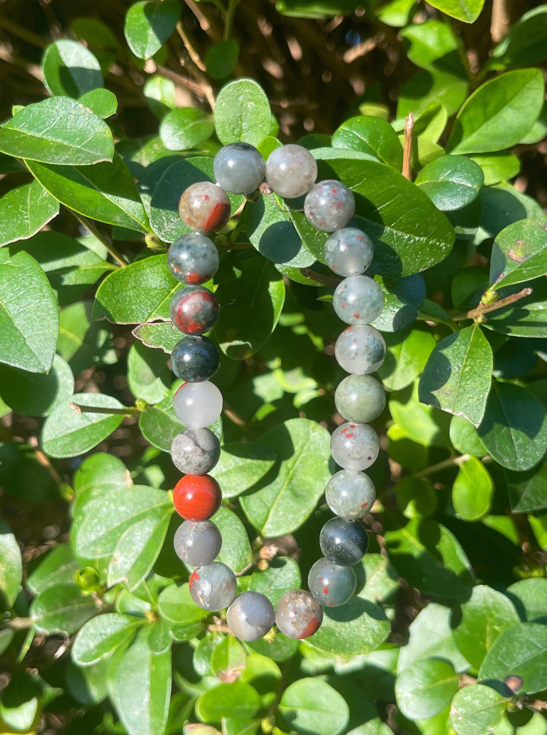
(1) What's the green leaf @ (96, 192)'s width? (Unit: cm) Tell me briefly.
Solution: I'd estimate 1.2 cm.
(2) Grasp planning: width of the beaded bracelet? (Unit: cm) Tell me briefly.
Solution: I'd estimate 3.4 cm.
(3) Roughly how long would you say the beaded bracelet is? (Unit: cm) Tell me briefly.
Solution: It measures roughly 7.9 cm.
